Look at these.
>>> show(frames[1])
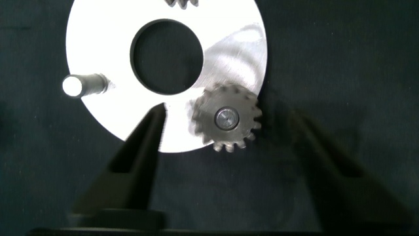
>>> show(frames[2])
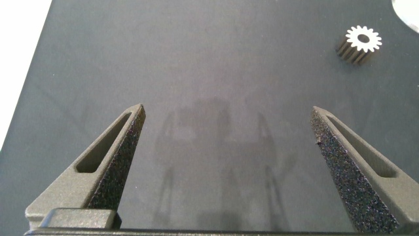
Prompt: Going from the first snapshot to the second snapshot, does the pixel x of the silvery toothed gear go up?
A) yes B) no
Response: A

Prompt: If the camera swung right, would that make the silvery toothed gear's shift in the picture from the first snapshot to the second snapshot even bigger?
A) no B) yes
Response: A

